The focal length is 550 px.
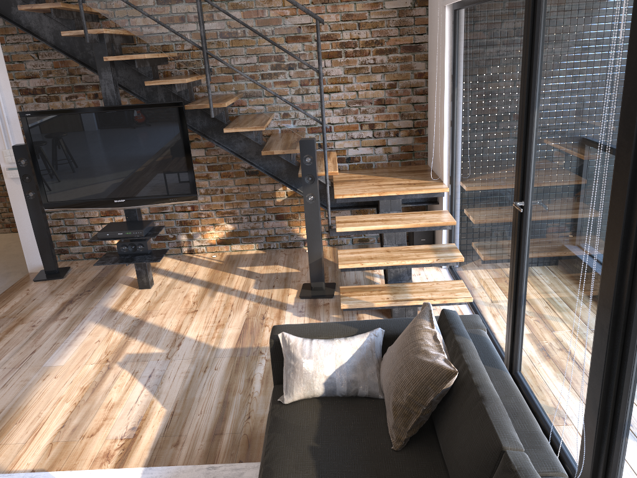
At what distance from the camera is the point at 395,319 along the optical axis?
261 centimetres

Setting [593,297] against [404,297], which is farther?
[404,297]

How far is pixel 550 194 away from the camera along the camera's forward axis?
2474mm

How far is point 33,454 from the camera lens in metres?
2.76

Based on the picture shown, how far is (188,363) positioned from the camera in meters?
3.47

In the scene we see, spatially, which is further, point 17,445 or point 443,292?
point 443,292

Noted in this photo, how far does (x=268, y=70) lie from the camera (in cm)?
388

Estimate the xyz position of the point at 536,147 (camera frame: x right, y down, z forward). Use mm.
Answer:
(1033, -475, 2613)

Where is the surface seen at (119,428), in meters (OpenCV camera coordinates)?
(-1.05, 0.95, 2.90)

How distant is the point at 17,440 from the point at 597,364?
2772 millimetres

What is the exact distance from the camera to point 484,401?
1.83 metres

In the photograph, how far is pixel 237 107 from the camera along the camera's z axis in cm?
491

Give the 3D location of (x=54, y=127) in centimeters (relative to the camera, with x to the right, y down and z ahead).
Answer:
(-193, -88, 404)

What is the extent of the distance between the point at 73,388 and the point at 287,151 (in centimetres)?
216

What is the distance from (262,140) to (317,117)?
2.60 feet

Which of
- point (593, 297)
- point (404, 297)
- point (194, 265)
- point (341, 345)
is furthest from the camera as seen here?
point (194, 265)

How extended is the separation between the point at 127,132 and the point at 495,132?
258cm

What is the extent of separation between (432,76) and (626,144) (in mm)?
3098

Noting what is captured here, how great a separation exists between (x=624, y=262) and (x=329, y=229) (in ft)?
8.30

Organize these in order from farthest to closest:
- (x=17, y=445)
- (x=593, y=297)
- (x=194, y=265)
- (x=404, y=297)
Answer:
(x=194, y=265) > (x=404, y=297) > (x=17, y=445) > (x=593, y=297)

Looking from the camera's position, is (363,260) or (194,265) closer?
(363,260)

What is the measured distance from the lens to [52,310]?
14.3 ft

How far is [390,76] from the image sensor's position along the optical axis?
4.81 metres
